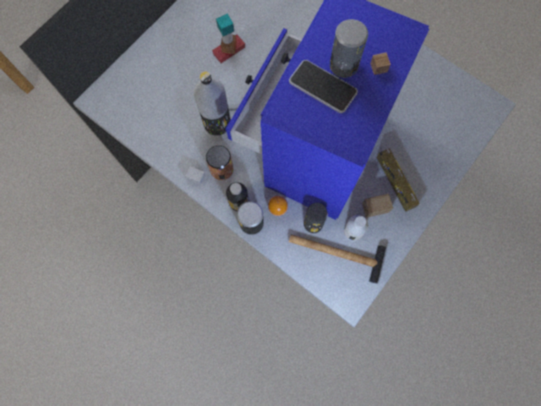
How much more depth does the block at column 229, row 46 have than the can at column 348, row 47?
1.9 feet
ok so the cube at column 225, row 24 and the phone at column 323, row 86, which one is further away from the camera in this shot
the cube
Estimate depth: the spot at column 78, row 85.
5.0 feet
